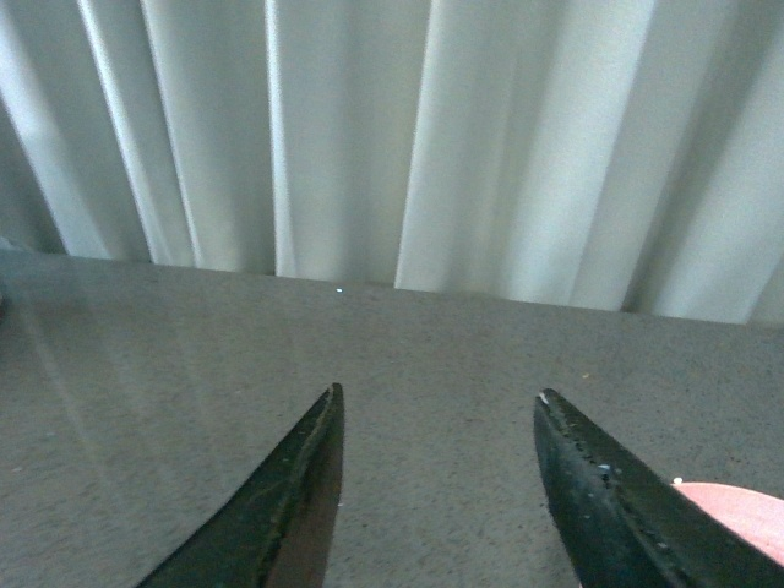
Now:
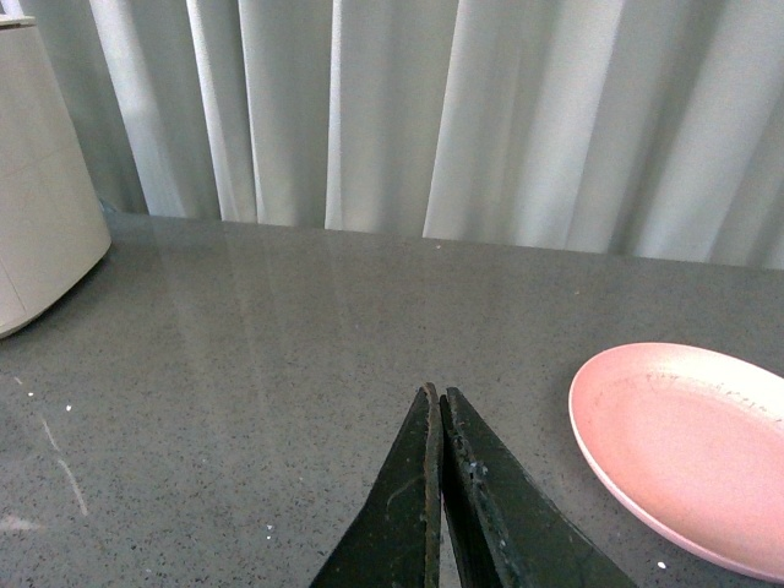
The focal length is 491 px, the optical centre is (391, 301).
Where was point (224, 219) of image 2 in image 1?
[156, 263]
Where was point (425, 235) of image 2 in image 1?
[398, 286]
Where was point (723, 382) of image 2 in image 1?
out of view
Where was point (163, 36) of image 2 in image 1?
[58, 38]
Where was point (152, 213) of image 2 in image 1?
[71, 253]
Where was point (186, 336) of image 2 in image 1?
[64, 449]
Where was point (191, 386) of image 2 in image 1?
[46, 546]
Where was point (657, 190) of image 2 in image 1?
[686, 237]
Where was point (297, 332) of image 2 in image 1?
[214, 444]
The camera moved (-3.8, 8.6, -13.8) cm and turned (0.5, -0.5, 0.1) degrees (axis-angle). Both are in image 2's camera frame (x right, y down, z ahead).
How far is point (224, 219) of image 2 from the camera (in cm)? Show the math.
In image 1: (156, 263)
Lens distortion: small
With the camera's turn undone = (156, 263) rotated by (-0.5, 0.5, -0.1) degrees = (161, 268)
Parallax in x = 161 - 224 = -63 px
Pixels from centre = 161 - 391 = -230 px
Depth = (focal length * move right - pixels from centre * move ahead) / parallax = (491 * (-3.8) - (-230) * (-13.8)) / (-63) = (-1865.8 - 3174) / (-63) = -5039.8 / (-63) = 80.0 cm
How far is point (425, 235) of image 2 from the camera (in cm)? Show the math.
In image 1: (398, 286)
Lens distortion: small
With the camera's turn undone = (398, 286) rotated by (-0.5, 0.5, -0.1) degrees = (402, 290)
Parallax in y = 290 - 235 = 55 px
Pixels from centre = 290 - 301 = -11 px
Depth = (focal length * move down - pixels from centre * move ahead) / parallax = (491 * 8.6 - (-11) * (-13.8)) / 55 = (4222.6 - 151.8) / 55 = 4070.8 / 55 = 74.0 cm
